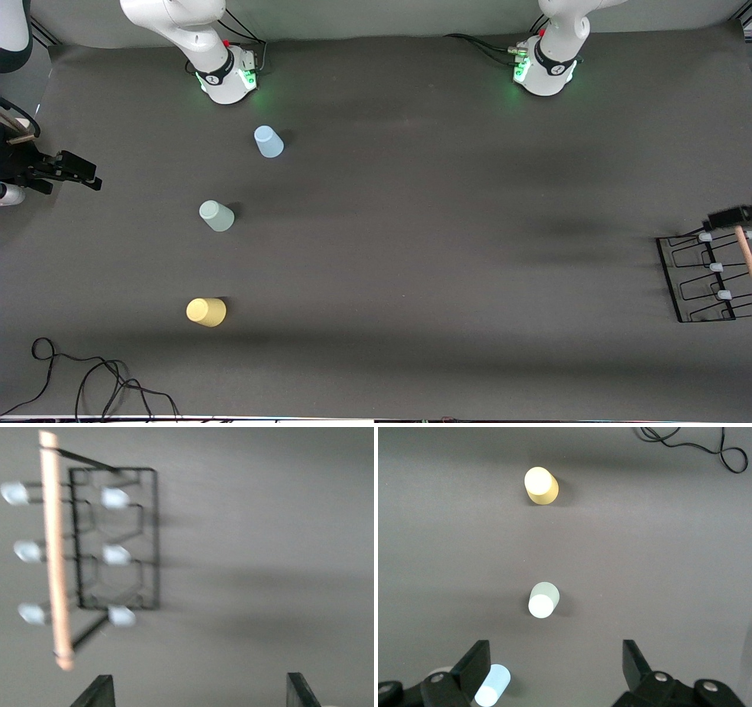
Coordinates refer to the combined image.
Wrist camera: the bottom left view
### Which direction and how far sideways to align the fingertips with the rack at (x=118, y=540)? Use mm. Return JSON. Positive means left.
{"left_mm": 153}

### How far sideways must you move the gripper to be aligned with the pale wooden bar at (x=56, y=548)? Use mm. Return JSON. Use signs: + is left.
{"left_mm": 152}

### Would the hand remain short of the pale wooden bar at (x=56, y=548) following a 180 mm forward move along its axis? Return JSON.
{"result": false}

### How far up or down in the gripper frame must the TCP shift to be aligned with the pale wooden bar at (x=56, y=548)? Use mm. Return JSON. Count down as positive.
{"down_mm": -84}

